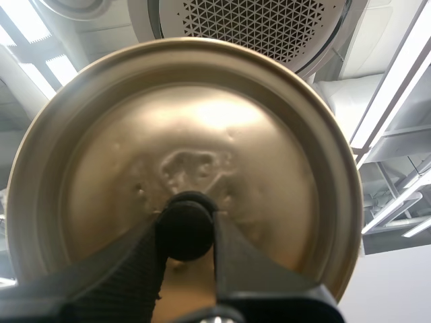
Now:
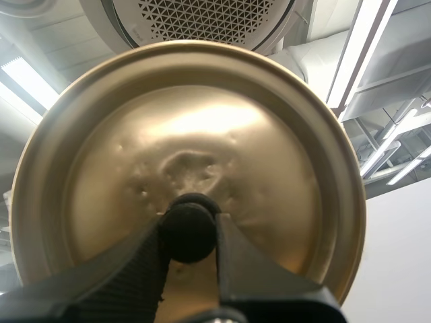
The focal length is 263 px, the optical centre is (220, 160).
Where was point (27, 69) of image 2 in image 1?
[68, 66]
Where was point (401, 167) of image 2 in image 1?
[420, 220]
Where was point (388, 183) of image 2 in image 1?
[404, 235]
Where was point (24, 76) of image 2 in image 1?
[64, 72]
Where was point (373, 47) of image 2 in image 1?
[406, 94]
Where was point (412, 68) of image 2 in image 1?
out of view
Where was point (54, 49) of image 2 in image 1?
[95, 52]
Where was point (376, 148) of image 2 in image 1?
[395, 196]
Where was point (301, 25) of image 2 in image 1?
[334, 64]
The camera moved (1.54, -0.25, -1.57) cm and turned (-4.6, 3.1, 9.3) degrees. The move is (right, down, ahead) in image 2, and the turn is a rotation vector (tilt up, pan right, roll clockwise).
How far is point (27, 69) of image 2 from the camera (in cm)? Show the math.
In image 1: (68, 66)
Lens distortion: small
Corrected for the turn = (68, 66) rotated by (4.6, -3.1, -9.3) degrees = (27, 67)
Parallax in y = 67 − 69 = -2 px, too small to triangulate
Depth by eye ≈ 134.5 cm
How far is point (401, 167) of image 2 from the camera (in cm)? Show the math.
In image 1: (420, 220)
Lens distortion: small
Corrected for the turn = (420, 220) rotated by (4.6, -3.1, -9.3) degrees = (402, 166)
Parallax in x = 402 − 401 = 1 px, too small to triangulate
Depth by eye ≈ 584.0 cm
